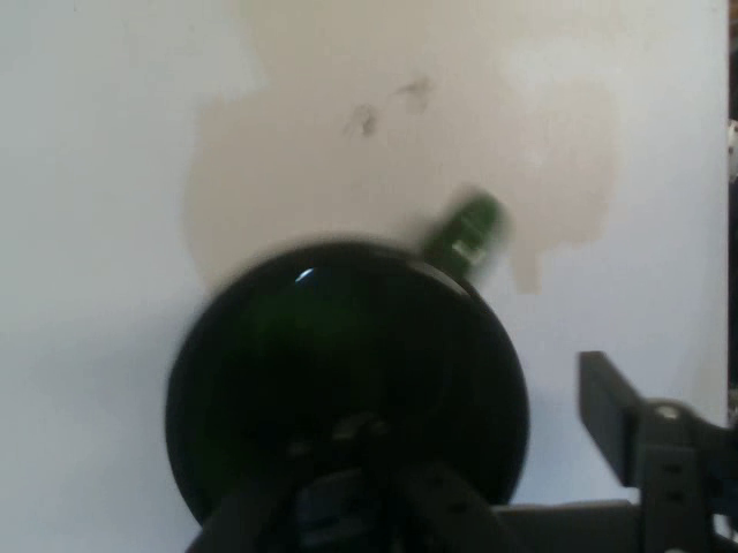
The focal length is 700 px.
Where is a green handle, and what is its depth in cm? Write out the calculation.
Pixel: (462, 242)
Endpoints: (450, 219), (488, 256)
Size in the image = sqrt((488 - 450)**2 + (256 - 219)**2) = 53 px
True size ~ 2.0 cm
Depth = focal length * true size / size in the image = 700 * 2.0 / 53 = 26.4 cm
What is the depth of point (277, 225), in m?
0.26
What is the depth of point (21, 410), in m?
0.27
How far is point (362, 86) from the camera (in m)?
0.25
